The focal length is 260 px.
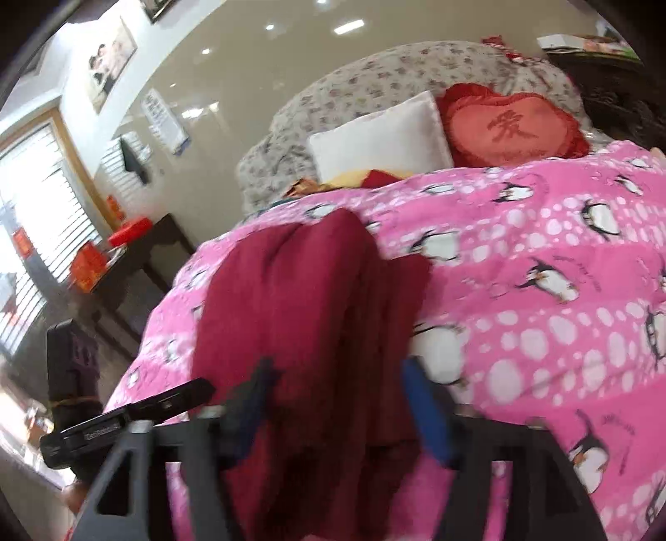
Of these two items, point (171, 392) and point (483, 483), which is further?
point (171, 392)

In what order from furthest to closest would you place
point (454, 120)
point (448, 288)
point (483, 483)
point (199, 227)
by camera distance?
point (199, 227) → point (454, 120) → point (448, 288) → point (483, 483)

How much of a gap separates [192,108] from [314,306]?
154.2cm

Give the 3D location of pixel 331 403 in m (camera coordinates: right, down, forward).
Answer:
(-0.002, 0.053, 0.117)

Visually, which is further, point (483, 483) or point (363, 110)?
point (363, 110)

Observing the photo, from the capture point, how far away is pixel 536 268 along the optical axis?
0.154 metres

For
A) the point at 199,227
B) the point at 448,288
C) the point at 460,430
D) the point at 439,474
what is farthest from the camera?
the point at 199,227

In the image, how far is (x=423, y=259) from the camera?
19.8 cm

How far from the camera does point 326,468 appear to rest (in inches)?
4.09

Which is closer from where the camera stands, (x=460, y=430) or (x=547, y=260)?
(x=460, y=430)

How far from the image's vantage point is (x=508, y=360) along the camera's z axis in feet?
0.358

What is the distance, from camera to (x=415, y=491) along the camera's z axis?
0.099m

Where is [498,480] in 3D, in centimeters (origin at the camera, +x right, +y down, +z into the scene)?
(7.8, 8.9, 8.0)

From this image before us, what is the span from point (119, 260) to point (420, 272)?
5.751 feet

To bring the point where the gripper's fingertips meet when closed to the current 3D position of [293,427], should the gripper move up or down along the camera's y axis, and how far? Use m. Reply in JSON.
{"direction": "down", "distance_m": 0.024}

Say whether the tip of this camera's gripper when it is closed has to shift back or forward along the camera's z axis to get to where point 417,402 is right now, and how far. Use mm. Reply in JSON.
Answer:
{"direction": "back", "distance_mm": 38}

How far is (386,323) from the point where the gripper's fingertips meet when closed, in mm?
39

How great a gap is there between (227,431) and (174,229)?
1.983 metres

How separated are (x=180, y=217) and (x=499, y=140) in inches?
75.02

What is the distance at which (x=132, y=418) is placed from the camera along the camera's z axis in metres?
0.104

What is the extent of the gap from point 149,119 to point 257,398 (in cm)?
189.8

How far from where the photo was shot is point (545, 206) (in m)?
0.182

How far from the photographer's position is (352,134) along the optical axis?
24.98 inches

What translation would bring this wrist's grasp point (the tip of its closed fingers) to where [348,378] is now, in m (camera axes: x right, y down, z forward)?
(0.006, 0.006, -0.002)

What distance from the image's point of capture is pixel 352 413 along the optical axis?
0.117m

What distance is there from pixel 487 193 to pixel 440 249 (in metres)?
0.116

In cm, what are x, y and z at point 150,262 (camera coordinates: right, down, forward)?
(-180.6, -31.8, 202.4)
